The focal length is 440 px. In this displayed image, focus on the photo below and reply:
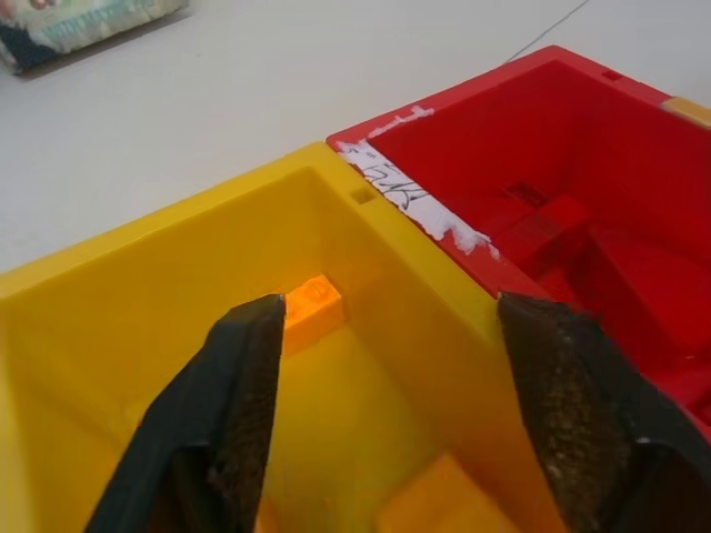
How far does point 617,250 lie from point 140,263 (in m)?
0.180

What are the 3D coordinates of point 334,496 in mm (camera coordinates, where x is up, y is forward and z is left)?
(-77, 146, 7)

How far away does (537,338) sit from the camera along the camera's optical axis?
3.20 inches

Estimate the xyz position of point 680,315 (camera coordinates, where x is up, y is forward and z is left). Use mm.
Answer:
(-17, 157, -118)

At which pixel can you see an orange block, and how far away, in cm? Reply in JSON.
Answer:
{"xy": [312, 307], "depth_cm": 17.5}

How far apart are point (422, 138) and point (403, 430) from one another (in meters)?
0.109

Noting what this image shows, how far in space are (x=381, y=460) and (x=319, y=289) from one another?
0.224 ft

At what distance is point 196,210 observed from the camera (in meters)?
0.136

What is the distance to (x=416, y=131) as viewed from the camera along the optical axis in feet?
0.535

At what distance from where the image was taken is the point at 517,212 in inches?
7.57

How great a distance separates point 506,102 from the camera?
17.7cm

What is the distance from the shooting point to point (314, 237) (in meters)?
0.167

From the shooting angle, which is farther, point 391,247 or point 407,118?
point 407,118

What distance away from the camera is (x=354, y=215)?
0.136 m

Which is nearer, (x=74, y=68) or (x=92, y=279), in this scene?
(x=92, y=279)

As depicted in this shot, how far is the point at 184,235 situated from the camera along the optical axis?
5.37 inches

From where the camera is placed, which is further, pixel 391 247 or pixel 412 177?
pixel 412 177

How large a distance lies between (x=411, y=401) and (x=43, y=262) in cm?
13.0
